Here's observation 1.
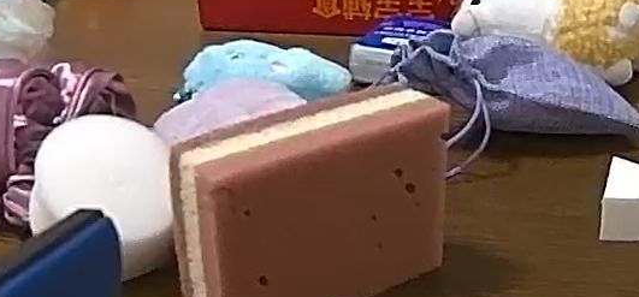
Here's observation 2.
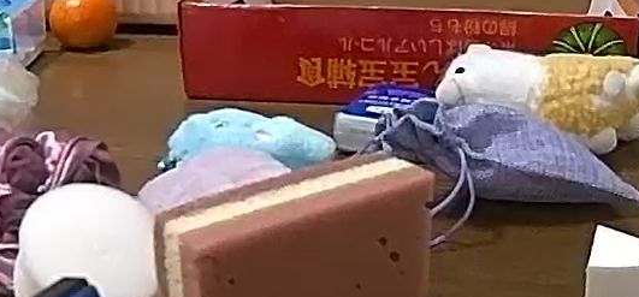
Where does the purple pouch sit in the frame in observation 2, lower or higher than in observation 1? Lower
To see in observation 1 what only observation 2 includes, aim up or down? Up
